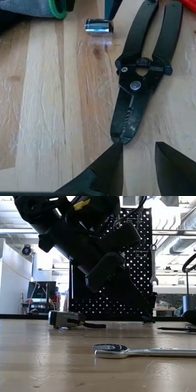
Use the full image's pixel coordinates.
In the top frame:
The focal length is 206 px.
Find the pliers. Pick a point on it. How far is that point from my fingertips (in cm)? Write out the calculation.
Where the fingertips would meet: at (142, 151), depth: about 11.0 cm
Pliers: at (138, 95), depth: about 16.6 cm
Forward = object depth - fingertip depth = 16.6 - 11.0 = 5.6 cm
Right of the fingertips: about 0.2 cm
Down from the fingertips: about -3.5 cm
Total distance = sqrt(forward^2 + right^2 + down^2) = sqrt(5.6^2 + 0.2^2 + (-3.5)^2) = 6.6 cm
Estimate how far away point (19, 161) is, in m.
0.166
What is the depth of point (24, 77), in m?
0.212
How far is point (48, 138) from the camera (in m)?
0.172
